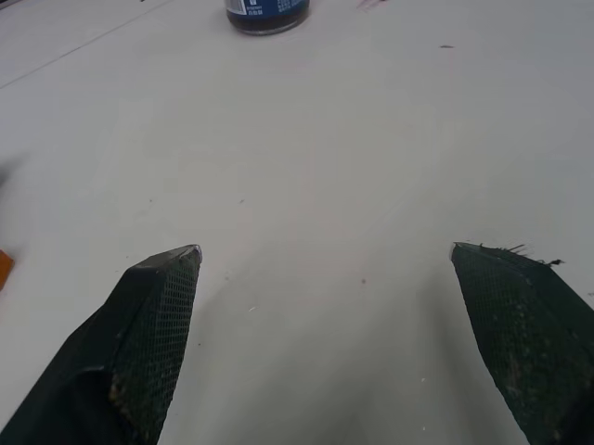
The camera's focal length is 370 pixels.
Pixel x=51, y=57 or pixel x=387, y=15, farther from camera? Tell me briefly.
Answer:
Given pixel x=51, y=57 and pixel x=387, y=15, the farther one from the lens is pixel x=51, y=57.
I want to know how far pixel x=520, y=277 is from the camera. Measure in cm. Tell me briefly.
Answer:
The range from the camera to pixel x=520, y=277 is 7.1 centimeters.
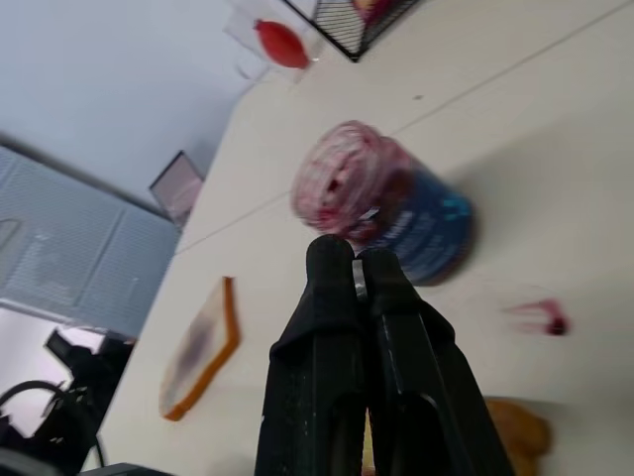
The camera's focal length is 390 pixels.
Pixel x=316, y=65 or pixel x=442, y=347, farther from camera? Tell me briefly.
Answer:
Given pixel x=316, y=65 and pixel x=442, y=347, the farther one from the lens is pixel x=316, y=65.
I want to know how far pixel x=521, y=187 is from the camera. Measure in cm. Tell me briefly.
Answer:
The range from the camera to pixel x=521, y=187 is 19.1 centimeters.
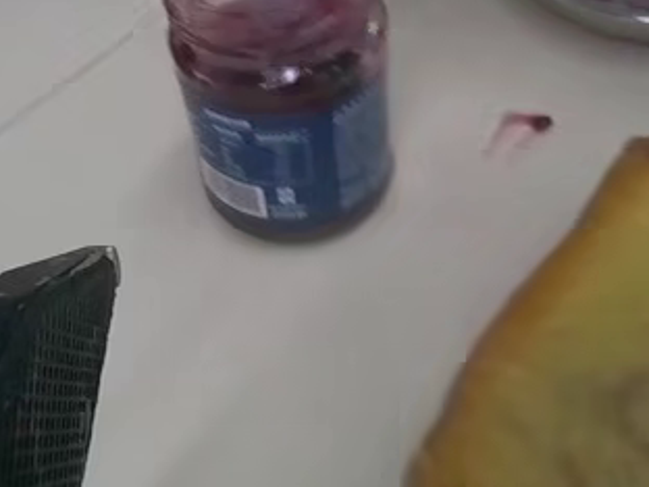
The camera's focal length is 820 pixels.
Pixel x=575, y=80 or pixel x=240, y=186, farther from camera? Tell me briefly.
Answer:
Given pixel x=575, y=80 and pixel x=240, y=186, the farther one from the lens is pixel x=575, y=80.
I want to know how far pixel x=439, y=304 is from the camera. Measure in cm. Tell me briefly.
Answer:
The range from the camera to pixel x=439, y=304 is 22.4 centimeters.
